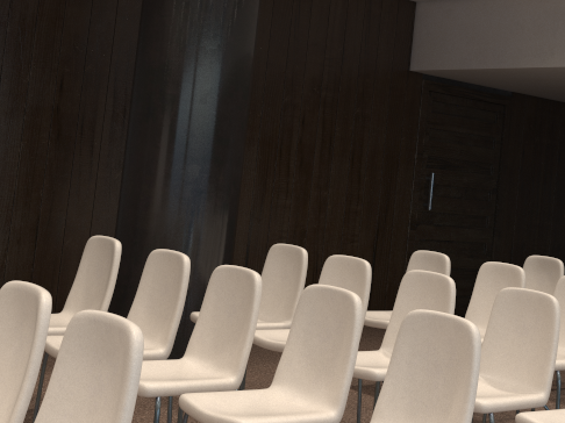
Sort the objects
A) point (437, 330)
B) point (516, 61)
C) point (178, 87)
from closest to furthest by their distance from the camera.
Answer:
point (437, 330) < point (178, 87) < point (516, 61)

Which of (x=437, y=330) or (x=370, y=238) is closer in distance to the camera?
(x=437, y=330)

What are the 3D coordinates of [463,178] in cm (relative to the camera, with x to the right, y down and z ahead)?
(190, -35, 1061)

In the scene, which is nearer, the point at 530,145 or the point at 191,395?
the point at 191,395

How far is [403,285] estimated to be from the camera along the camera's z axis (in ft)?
17.1

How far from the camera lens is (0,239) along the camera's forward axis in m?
7.67

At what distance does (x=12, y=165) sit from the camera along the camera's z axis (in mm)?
7657

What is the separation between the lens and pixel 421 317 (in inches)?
139

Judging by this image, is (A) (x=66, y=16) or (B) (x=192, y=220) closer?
(B) (x=192, y=220)

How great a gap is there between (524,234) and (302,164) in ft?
10.7

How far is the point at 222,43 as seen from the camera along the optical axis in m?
6.57

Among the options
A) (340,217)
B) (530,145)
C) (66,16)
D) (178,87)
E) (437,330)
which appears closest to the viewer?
(437,330)

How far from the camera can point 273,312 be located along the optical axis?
609cm

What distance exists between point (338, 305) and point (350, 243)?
5.79 metres

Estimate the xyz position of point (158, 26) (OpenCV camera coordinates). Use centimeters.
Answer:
(-80, -120, 658)

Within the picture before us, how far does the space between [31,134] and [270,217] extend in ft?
7.67

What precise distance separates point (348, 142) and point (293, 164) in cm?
67

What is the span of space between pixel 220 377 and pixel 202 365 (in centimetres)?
20

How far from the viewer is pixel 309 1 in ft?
30.0

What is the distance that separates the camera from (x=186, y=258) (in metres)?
4.76

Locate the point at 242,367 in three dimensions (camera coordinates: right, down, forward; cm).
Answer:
(-16, 62, 419)

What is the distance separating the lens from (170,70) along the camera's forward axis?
6.54 metres

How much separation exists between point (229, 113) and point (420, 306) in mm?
2130
